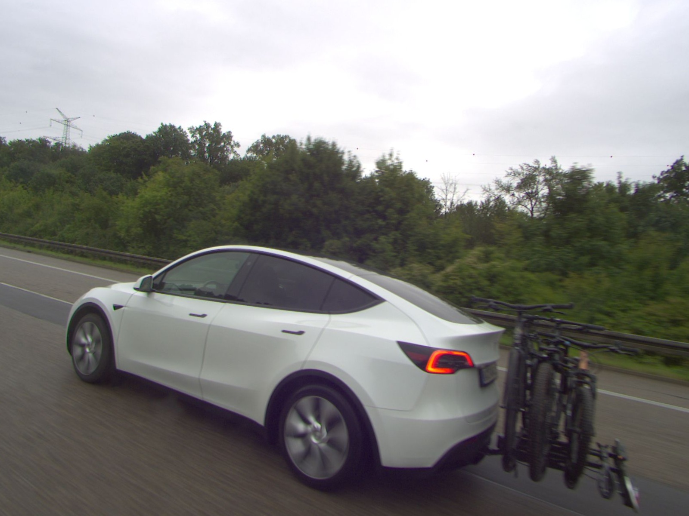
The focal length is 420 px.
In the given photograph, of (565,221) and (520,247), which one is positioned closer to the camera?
(565,221)

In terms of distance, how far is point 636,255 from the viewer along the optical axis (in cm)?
1540

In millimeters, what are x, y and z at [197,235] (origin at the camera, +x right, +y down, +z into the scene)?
(-8310, -1224, 24114)

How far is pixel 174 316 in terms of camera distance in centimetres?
373

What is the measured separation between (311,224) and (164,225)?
10.6 meters

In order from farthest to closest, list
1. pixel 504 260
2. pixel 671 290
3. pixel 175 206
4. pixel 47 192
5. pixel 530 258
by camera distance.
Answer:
pixel 47 192 > pixel 175 206 > pixel 530 258 > pixel 504 260 > pixel 671 290

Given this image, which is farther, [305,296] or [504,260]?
[504,260]

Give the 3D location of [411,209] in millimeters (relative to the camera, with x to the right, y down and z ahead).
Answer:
(3310, -2316, 21207)

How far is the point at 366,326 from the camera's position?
2.91m

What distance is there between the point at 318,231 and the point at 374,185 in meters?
3.61

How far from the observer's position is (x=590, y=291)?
1482cm

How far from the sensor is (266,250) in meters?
21.7

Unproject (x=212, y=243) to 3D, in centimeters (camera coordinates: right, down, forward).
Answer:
(-728, -78, 2342)

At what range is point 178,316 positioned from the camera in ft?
12.2

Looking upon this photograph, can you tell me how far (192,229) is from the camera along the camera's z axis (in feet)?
77.7

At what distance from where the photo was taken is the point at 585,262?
56.0 feet

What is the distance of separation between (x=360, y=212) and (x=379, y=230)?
1301mm

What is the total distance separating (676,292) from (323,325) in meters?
15.6

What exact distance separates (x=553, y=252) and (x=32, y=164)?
85820 millimetres

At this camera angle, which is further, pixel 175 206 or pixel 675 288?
pixel 175 206

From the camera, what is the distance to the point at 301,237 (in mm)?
20226

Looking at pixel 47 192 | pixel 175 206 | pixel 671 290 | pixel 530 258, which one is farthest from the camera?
pixel 47 192

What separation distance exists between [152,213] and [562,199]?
22541mm
